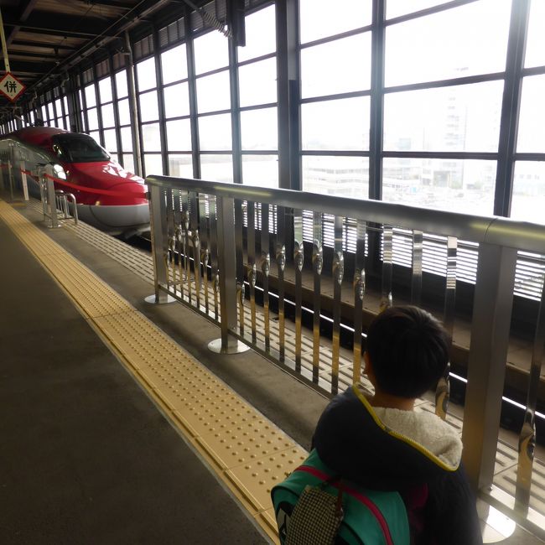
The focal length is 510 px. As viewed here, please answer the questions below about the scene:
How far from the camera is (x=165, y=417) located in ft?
6.53

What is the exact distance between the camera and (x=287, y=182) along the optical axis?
7.85 meters

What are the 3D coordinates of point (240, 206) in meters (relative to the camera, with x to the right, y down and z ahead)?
(-0.15, -0.32, 2.42)

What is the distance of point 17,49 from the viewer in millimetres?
15250

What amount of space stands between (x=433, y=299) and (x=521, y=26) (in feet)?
9.21

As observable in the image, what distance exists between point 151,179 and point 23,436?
1.77 meters

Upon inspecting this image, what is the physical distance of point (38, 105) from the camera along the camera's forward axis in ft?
81.0

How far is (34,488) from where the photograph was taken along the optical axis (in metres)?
1.58

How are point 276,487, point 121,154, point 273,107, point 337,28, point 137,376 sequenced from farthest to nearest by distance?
point 121,154 > point 273,107 > point 337,28 > point 137,376 > point 276,487

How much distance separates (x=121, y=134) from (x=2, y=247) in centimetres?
1045

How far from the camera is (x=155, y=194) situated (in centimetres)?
323

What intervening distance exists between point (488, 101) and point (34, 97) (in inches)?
992

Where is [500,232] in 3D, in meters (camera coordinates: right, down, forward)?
(0.52, -0.09, 1.16)

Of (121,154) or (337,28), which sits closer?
(337,28)

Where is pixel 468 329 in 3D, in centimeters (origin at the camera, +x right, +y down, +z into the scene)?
(198, 58, 512)

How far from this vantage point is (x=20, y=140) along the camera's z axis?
1155 cm

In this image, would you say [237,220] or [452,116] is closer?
[237,220]

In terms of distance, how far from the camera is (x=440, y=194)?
5730mm

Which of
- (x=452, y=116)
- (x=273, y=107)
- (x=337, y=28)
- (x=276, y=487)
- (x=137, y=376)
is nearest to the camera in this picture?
(x=276, y=487)

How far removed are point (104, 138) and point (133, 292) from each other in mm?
14266

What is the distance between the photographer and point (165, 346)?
106 inches

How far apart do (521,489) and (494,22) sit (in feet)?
15.9

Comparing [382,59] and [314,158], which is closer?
[382,59]
